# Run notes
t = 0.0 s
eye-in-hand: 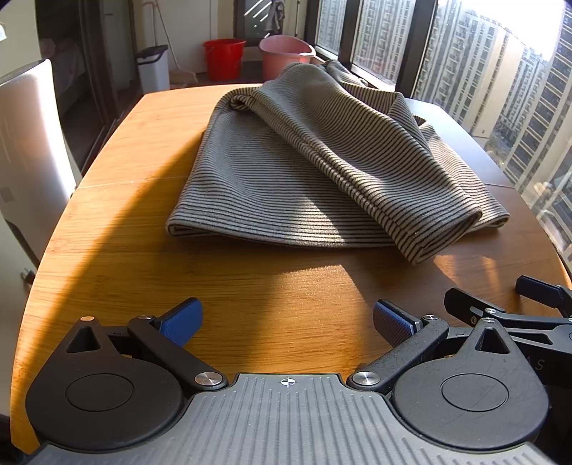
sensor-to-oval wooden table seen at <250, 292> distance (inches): 7.0
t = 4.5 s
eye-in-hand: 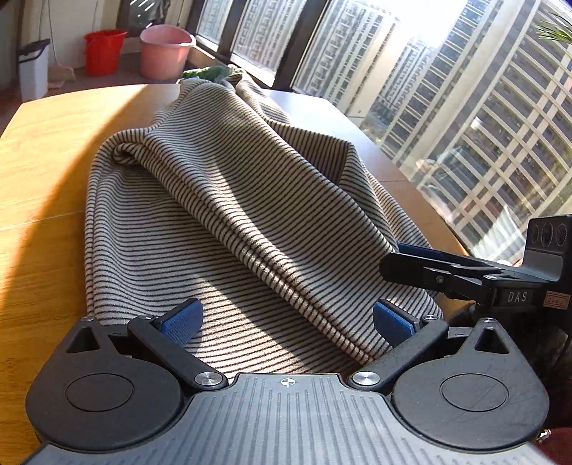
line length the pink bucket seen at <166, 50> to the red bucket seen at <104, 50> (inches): 19.5
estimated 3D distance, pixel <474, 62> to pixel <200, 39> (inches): 79.1
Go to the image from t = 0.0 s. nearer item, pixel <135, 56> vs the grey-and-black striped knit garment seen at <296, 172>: grey-and-black striped knit garment seen at <296, 172>
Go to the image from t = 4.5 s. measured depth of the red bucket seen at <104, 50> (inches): 47.1
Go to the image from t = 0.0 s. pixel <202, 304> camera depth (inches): 6.7
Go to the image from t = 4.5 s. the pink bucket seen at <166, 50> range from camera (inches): 52.7
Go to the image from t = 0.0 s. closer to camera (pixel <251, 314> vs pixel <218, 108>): pixel <251, 314>
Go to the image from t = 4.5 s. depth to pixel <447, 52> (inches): 27.6
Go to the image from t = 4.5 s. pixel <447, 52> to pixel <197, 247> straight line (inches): 43.8
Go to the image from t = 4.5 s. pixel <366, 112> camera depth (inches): 42.4
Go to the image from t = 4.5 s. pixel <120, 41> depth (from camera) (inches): 49.8
